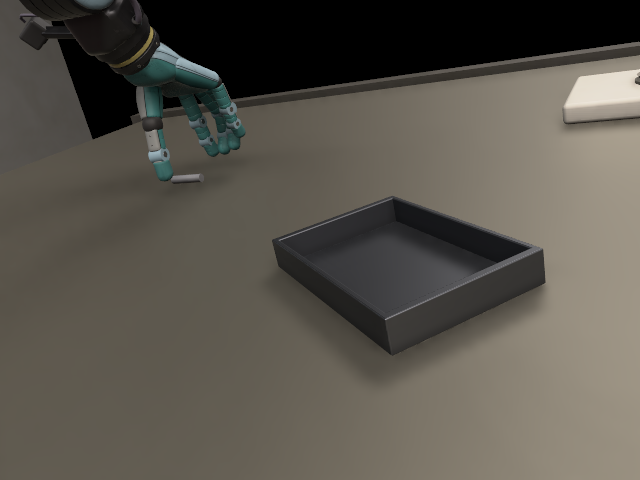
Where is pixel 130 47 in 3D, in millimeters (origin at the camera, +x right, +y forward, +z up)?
(-185, 581, 188)

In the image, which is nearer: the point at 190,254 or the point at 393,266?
the point at 393,266

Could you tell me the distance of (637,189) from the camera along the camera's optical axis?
0.431 metres

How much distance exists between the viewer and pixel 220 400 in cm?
29.6

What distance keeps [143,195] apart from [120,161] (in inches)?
10.89

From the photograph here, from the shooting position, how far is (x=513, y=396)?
0.255 m

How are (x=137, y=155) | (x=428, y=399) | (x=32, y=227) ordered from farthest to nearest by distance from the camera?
(x=137, y=155)
(x=32, y=227)
(x=428, y=399)

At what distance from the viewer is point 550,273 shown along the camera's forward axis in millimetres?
345

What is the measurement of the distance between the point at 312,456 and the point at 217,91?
518mm

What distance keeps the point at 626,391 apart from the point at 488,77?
82.0cm

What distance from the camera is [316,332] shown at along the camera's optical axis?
1.110 ft

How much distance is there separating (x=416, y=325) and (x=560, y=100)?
0.537 meters

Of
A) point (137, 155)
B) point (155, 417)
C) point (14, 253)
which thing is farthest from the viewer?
point (137, 155)

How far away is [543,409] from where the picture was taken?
244mm

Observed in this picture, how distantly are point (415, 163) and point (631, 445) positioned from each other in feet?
1.378

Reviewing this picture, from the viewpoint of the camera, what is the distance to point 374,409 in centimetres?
26.6

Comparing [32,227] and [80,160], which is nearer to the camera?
[32,227]

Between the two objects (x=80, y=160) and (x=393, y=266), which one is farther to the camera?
(x=80, y=160)

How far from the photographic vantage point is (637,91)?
60.3 centimetres

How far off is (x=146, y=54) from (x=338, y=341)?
40.9 centimetres

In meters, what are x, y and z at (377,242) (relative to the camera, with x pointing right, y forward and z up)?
(0.042, 0.432, -0.002)

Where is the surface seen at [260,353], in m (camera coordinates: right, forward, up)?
(-0.033, 0.330, -0.063)

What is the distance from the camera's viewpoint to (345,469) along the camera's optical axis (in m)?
0.236
